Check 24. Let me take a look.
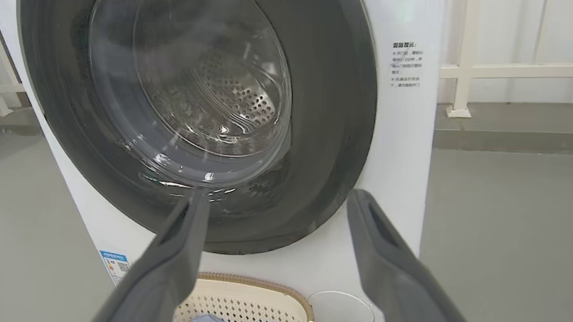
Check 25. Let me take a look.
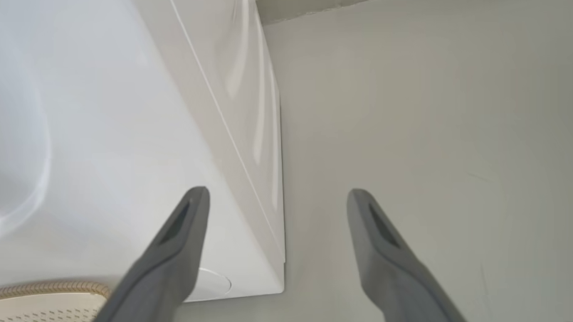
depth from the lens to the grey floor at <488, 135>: 541 mm
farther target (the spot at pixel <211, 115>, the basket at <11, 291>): The basket at <11, 291>
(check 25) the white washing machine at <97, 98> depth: 193 mm
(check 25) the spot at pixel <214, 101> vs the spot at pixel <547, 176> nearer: The spot at pixel <214, 101>
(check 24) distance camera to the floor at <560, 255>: 724 mm
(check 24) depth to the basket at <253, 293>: 570 mm
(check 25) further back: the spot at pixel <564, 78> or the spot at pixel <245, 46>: The spot at pixel <564, 78>
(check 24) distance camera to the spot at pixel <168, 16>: 424 mm
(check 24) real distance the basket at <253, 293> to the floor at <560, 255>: 621 mm
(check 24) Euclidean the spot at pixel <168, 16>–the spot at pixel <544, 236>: 860 mm
